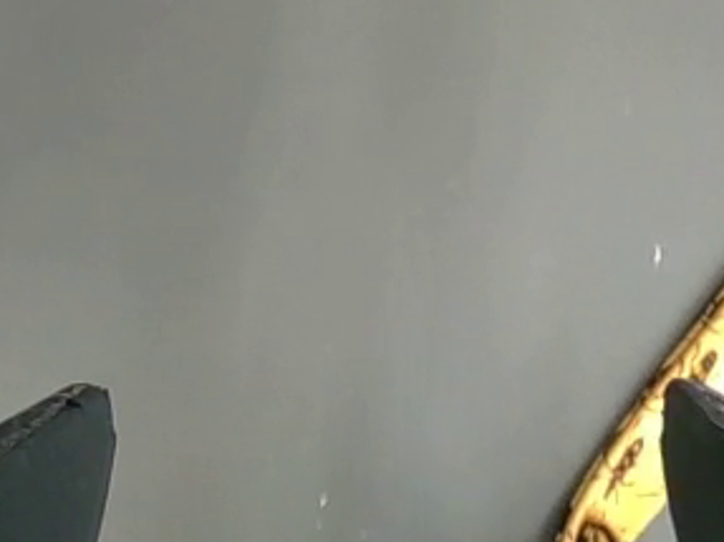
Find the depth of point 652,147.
Roughly 0.344 m
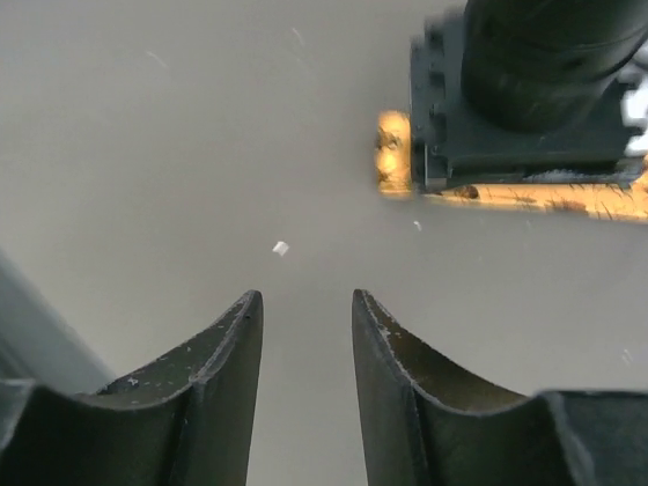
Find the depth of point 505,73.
Roughly 0.158 m
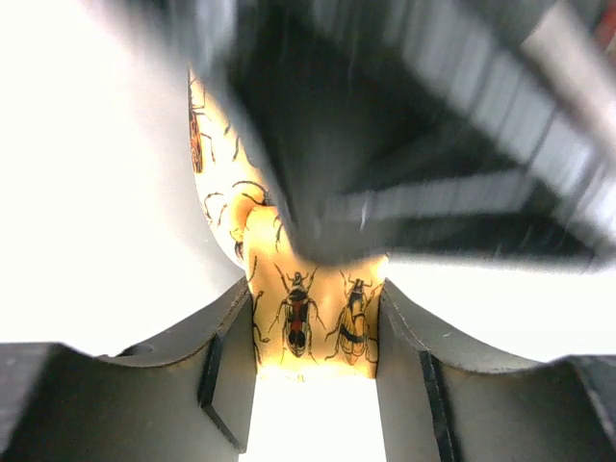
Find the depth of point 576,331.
Roughly 0.152 m
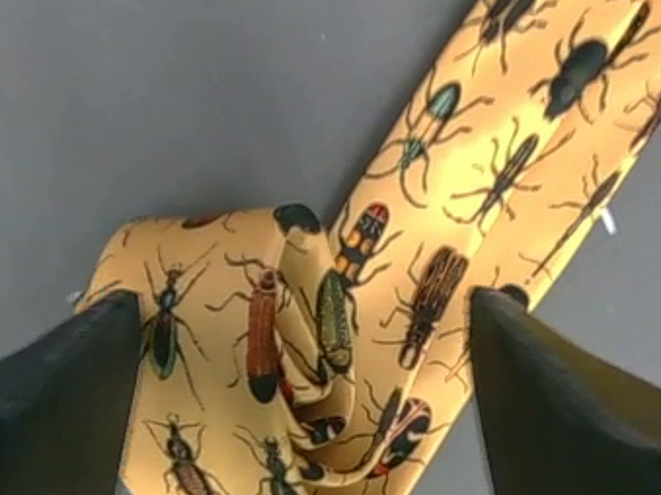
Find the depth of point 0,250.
Roughly 0.179 m
